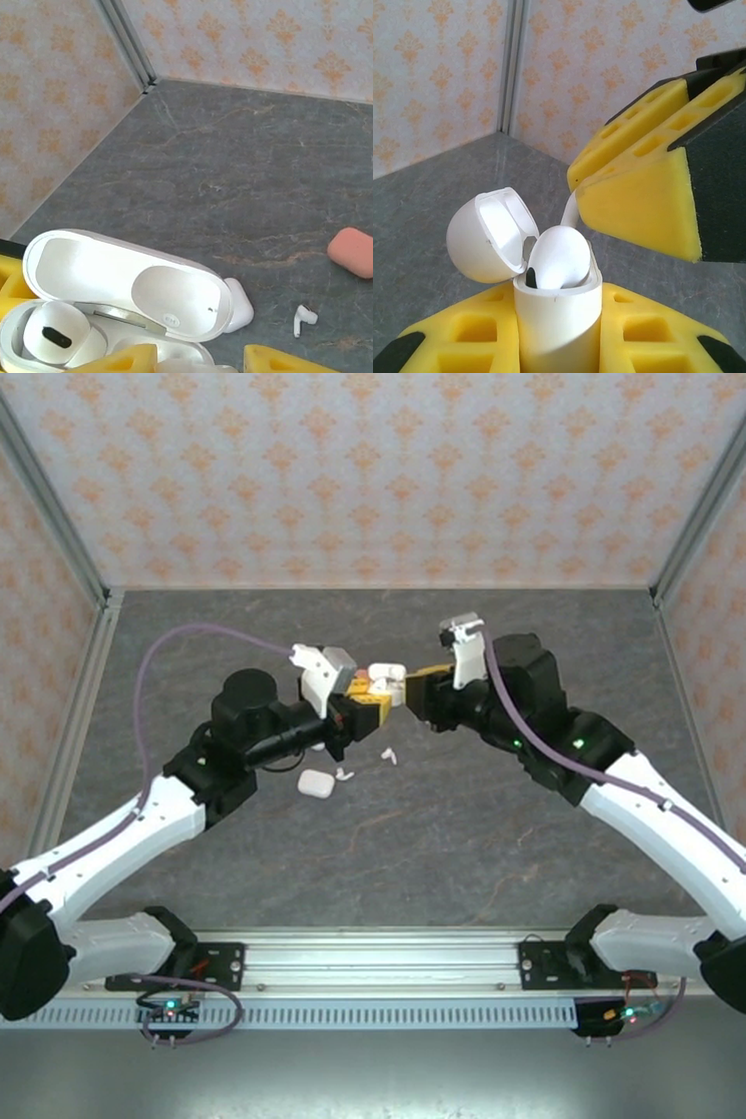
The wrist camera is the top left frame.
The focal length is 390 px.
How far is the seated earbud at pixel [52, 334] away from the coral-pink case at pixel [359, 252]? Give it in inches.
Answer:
about 14.7 in
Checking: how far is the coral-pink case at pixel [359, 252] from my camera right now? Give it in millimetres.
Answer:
about 411 mm
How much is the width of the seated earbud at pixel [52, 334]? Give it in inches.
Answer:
about 0.8 in
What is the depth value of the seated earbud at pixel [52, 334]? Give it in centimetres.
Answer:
about 9.9 cm
